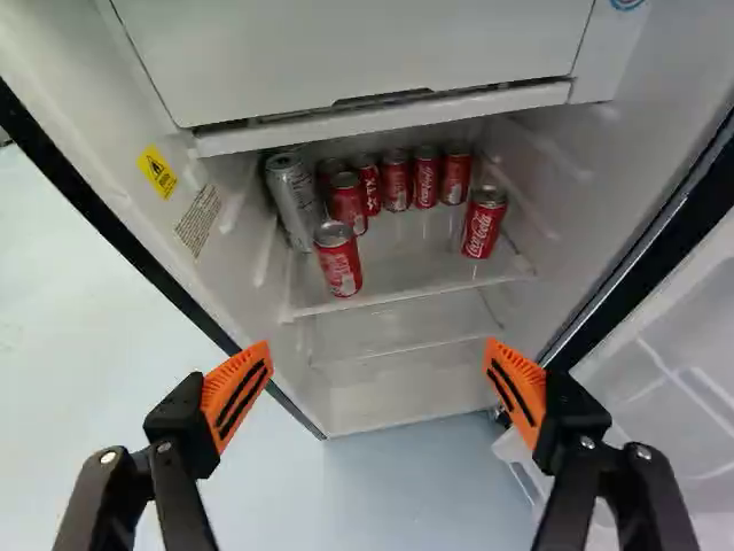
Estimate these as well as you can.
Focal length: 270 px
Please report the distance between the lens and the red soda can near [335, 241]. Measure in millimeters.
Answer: about 361 millimeters
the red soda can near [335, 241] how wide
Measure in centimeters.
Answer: about 5.3 centimeters
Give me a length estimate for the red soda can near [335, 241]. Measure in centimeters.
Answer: about 11.4 centimeters
